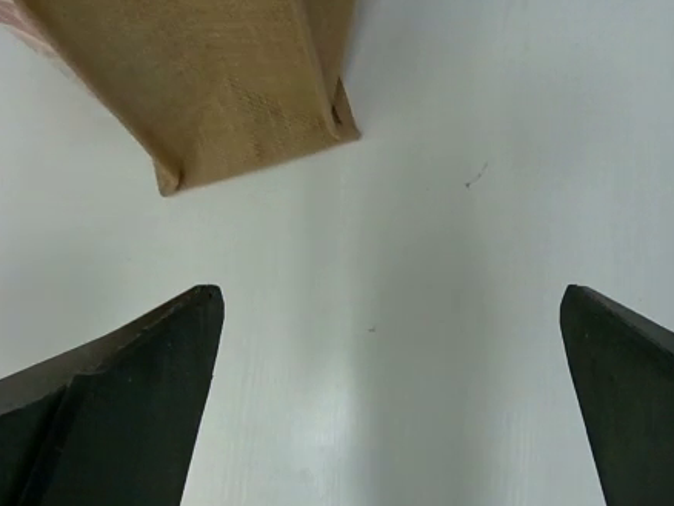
Using depth, how far is the spot at x=563, y=96 from the spot at x=393, y=186? Answer: 144 millimeters
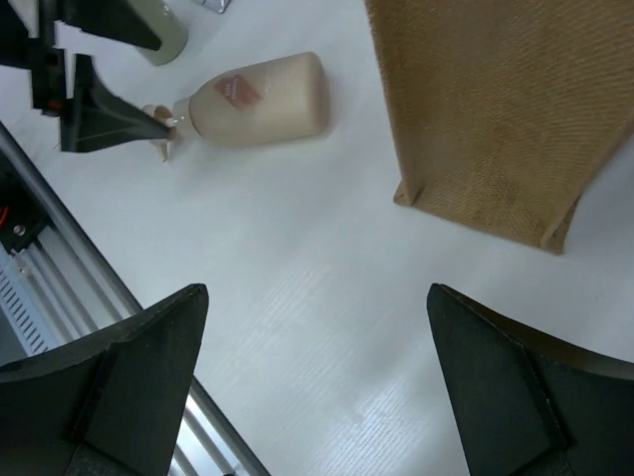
Using depth, how far is the spot at x=237, y=222 from the spot at x=305, y=208? Answer: 77 millimeters
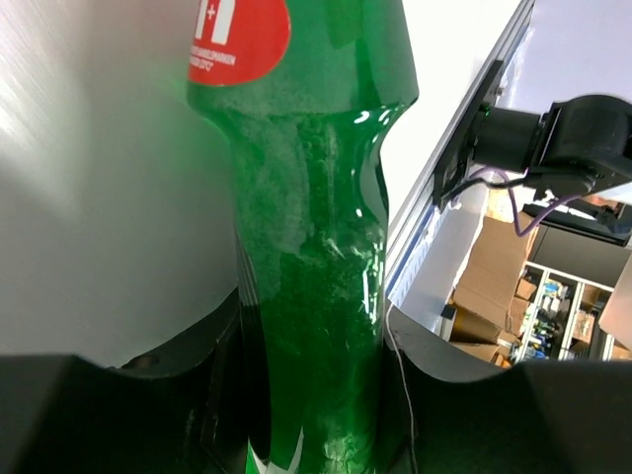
Using depth, how far is the spot at x=265, y=179 from the spot at x=448, y=165? Answer: 324 millimeters
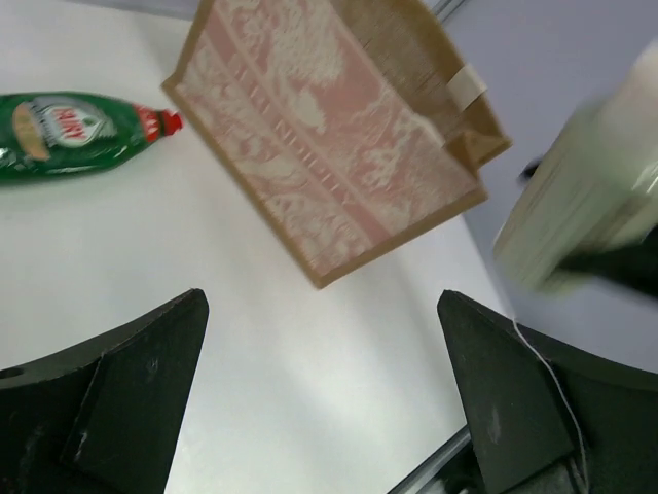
Using depth, how far is the spot at x=434, y=263 from the spot at x=108, y=174? Answer: 510 millimeters
